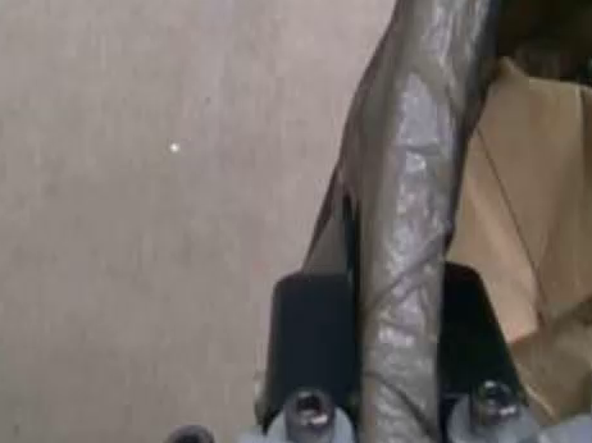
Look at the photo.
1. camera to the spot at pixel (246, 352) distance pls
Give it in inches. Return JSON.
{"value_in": 22.2}
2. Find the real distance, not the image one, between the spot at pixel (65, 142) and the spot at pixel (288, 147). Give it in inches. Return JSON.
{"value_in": 9.6}
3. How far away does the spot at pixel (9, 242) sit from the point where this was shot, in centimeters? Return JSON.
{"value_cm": 62.9}
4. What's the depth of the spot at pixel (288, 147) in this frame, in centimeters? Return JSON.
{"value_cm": 67.7}
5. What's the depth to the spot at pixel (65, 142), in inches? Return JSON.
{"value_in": 27.2}
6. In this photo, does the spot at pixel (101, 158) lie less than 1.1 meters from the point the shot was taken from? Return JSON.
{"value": true}
